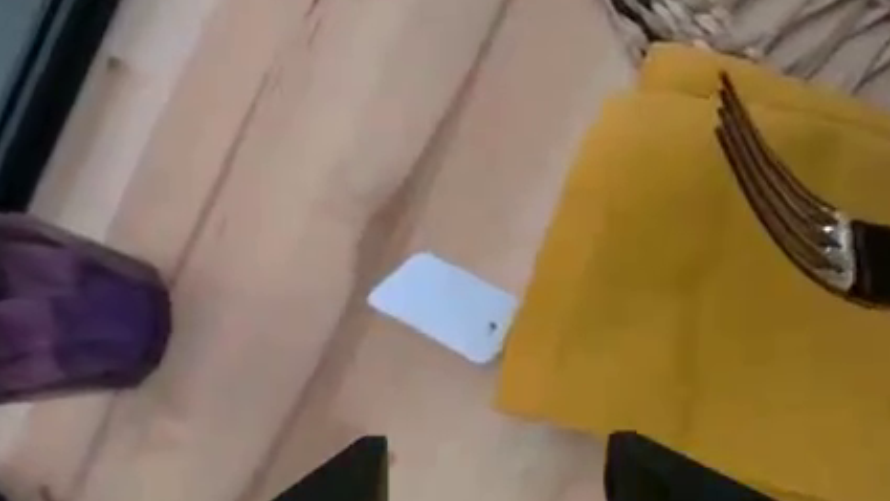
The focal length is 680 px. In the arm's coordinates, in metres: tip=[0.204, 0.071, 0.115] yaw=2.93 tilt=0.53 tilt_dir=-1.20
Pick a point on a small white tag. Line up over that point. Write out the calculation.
Small white tag: pixel (440, 305)
Spot straight below the gripper: (578, 439)
Offset right in the picture ≈ -0.053 m
Offset up in the picture ≈ 0.047 m
Picture right, in the arm's axes = (cos(yaw), sin(yaw)) = (cos(2.93), sin(2.93)) = (-0.978, 0.210)
Picture up, in the arm's axes = (-sin(yaw), cos(yaw)) = (-0.210, -0.978)
Move = offset right · picture right + offset up · picture up = -0.053 · (-0.978, 0.210) + 0.047 · (-0.210, -0.978) = (0.042, -0.057) m
Target = tip + move = (0.204, 0.071) + (0.042, -0.057) = (0.246, 0.014) m
Length of the move = √(0.042² + (-0.057)²) = 0.071 m
Lined up before the move (within 0.02 m)? 0.071 ≥ 0.02, so no
